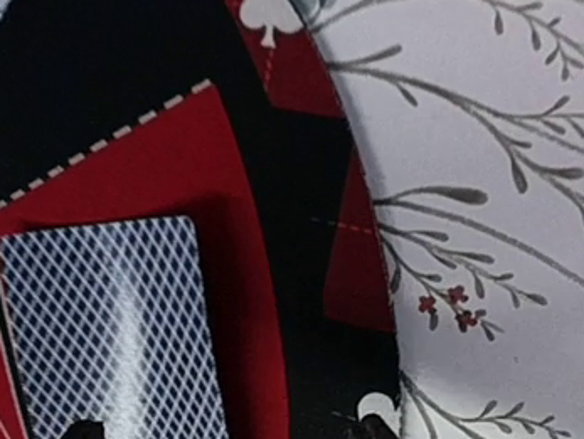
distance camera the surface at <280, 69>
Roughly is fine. I'd say 12 centimeters.
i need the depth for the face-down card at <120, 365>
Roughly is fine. The face-down card at <120, 365> sits about 14 centimeters away.
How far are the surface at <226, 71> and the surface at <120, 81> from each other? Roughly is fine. My estimate is 3 centimeters.
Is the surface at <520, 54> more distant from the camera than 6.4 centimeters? yes
